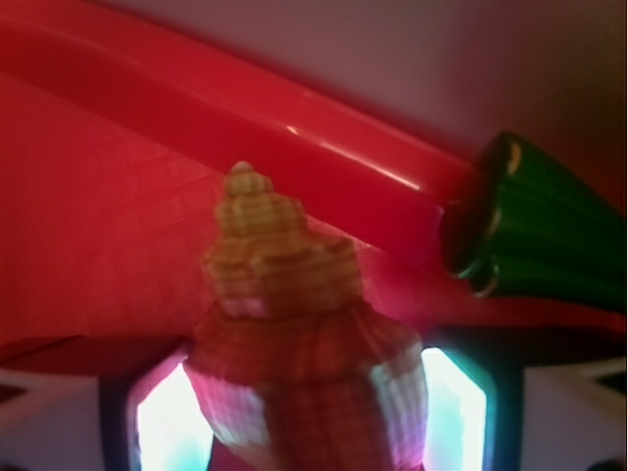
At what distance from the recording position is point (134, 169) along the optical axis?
0.07 m

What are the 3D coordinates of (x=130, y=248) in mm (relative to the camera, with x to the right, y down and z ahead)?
(-34, 2, 65)

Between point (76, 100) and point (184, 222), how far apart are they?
0.04m

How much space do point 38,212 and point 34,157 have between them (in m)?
0.01

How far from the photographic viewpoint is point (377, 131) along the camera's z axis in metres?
0.06

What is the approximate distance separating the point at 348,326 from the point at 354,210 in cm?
2.6

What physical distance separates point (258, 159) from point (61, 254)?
0.05 meters

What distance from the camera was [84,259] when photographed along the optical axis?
0.213 feet

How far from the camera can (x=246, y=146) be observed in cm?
6.2

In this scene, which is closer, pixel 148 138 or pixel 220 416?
pixel 220 416

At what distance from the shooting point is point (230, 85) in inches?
2.41

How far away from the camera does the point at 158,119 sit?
0.213 ft

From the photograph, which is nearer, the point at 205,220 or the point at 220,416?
the point at 220,416

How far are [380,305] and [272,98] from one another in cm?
4.6

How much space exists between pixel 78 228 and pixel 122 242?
0.01 metres

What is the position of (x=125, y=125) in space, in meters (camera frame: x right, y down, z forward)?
(-0.037, -0.025, 0.067)

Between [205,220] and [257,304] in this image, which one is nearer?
[257,304]

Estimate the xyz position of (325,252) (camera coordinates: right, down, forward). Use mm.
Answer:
(4, 2, 46)

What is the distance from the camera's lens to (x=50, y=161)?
67mm

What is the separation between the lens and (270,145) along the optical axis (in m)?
0.06

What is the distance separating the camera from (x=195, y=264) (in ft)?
0.21
